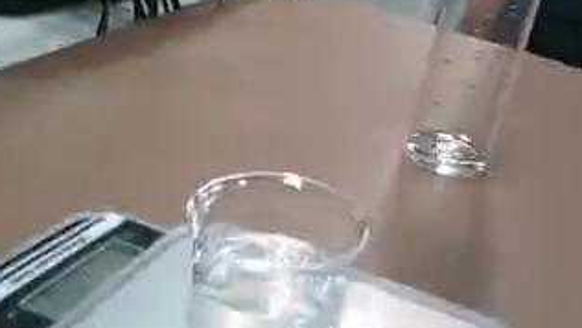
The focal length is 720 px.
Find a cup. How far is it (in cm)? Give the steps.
Location: (242, 273)
Edges: (191, 293), (343, 298)
Apparent size = sqrt((343 - 191)^2 + (298 - 293)^2) = 152 px
True size ≈ 4.4 cm
Distance = focal length * true size / apparent size = 720 * 4.4 / 152 = 20.8 cm
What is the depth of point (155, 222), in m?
0.352
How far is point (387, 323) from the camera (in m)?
0.271
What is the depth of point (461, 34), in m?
0.451
